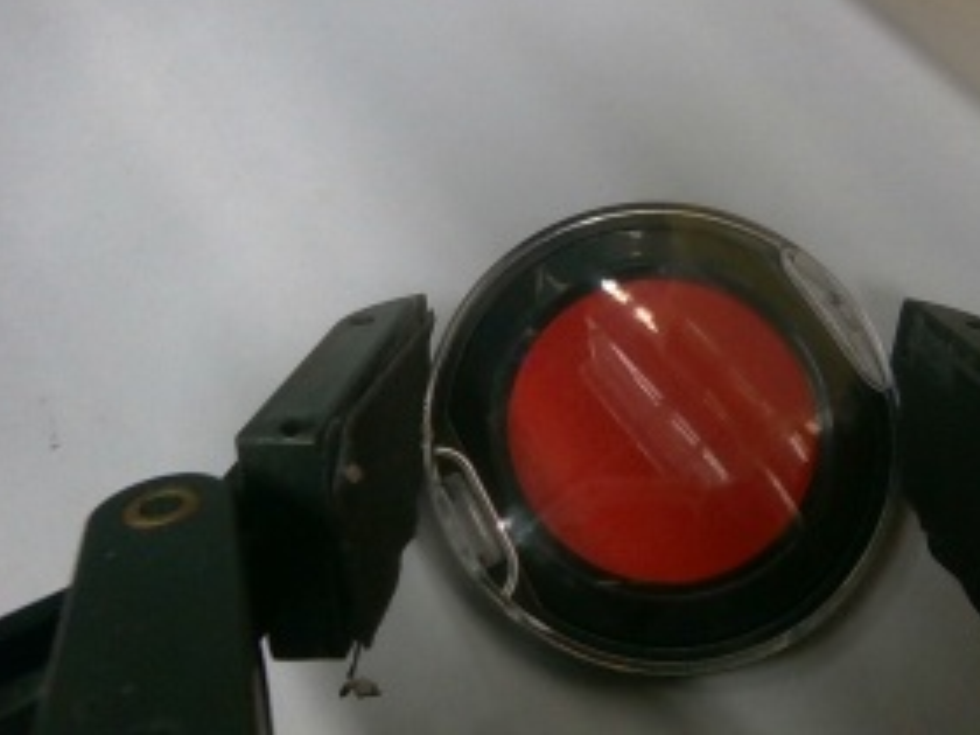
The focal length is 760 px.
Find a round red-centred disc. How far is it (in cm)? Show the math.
Pixel: (663, 428)
Endpoints: (509, 432), (817, 432)
Size in pixels = 817 - 509 = 308 px
Physical size: about 3.4 cm
Depth = focal length * physical size / size in pixels = 760 * 3.4 / 308 = 8.4 cm
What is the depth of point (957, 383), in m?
0.079
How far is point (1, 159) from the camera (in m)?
0.124
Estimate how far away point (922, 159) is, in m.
0.121
